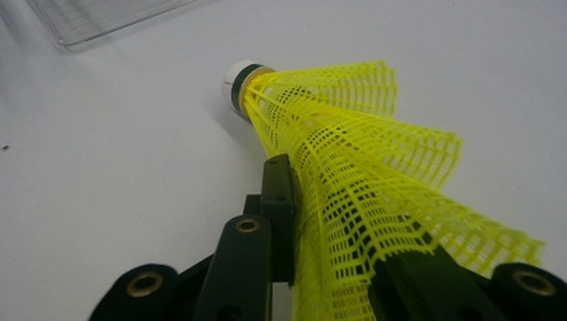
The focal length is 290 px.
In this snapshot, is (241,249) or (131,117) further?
(131,117)

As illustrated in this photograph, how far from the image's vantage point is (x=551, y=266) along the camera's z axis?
104mm

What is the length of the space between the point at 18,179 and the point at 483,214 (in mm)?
210

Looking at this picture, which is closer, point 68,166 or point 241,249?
point 241,249

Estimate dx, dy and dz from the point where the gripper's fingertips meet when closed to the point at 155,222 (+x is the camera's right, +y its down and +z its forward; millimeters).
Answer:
(-62, 20, 10)

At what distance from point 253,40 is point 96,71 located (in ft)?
0.320

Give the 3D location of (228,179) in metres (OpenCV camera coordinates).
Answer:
(-0.025, 0.009, 0.135)

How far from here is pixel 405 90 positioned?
6.76 inches

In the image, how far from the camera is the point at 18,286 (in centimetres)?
10.7

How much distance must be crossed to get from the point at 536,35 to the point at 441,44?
0.244ft

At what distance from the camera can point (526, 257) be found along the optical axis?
0.322ft

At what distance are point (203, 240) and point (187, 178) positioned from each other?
0.102ft

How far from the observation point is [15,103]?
0.157 meters

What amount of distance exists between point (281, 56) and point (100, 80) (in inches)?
4.26

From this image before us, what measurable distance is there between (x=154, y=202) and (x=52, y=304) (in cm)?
4.9

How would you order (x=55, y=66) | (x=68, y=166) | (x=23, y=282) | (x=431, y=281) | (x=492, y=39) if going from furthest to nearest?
(x=492, y=39), (x=55, y=66), (x=68, y=166), (x=23, y=282), (x=431, y=281)

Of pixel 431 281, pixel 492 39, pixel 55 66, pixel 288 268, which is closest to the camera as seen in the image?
pixel 431 281

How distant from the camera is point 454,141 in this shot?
147 millimetres

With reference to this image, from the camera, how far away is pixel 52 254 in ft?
0.373

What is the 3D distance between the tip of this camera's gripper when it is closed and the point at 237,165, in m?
0.041

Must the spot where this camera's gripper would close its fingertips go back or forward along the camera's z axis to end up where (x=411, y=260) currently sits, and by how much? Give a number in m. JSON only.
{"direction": "back", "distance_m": 0.057}

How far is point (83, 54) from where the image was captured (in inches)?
7.15

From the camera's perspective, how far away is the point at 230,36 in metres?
0.195

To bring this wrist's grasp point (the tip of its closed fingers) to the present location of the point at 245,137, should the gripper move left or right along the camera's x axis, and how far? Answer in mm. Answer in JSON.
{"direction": "left", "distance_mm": 28}

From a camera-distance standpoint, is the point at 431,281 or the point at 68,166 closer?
the point at 431,281

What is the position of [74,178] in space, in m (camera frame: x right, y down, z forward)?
(-0.096, 0.008, 0.132)

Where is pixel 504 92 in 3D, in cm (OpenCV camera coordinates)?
(13.3, -4.0, 17.3)
